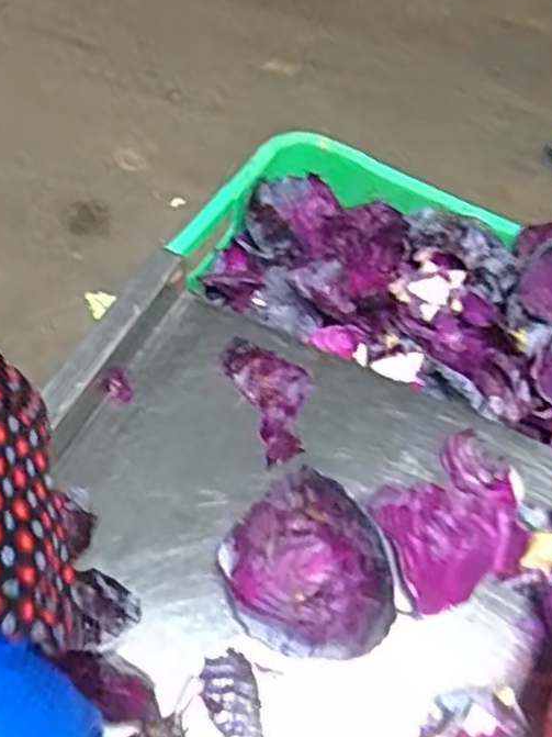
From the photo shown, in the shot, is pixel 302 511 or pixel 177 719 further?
pixel 302 511

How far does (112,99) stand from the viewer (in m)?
1.96

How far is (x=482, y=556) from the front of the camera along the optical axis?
0.44 meters

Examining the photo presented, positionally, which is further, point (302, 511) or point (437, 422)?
point (437, 422)

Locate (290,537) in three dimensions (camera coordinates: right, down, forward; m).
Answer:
(0.008, 0.100, 0.443)

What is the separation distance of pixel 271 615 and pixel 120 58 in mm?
1900

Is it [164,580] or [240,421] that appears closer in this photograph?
[164,580]

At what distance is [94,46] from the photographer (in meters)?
2.03

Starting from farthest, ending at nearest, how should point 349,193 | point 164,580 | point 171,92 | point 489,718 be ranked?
point 171,92
point 349,193
point 164,580
point 489,718

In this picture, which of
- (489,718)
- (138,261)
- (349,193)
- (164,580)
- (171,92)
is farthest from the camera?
(171,92)

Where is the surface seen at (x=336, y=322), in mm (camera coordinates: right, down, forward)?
(64, -49, 803)

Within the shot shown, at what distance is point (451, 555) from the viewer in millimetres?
447

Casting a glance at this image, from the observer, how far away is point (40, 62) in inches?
81.73

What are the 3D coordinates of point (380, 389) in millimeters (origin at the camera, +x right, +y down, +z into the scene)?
(71, 15, 517)

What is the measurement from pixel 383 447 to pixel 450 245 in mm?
384

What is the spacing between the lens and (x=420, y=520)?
456 mm

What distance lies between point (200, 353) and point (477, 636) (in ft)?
0.83

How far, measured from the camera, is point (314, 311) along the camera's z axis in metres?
0.81

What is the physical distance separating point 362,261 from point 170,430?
0.44 m

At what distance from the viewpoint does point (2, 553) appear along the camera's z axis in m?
0.23

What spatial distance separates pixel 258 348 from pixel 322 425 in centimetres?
7.2

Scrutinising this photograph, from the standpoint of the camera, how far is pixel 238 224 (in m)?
0.91

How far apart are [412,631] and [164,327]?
10.28 inches
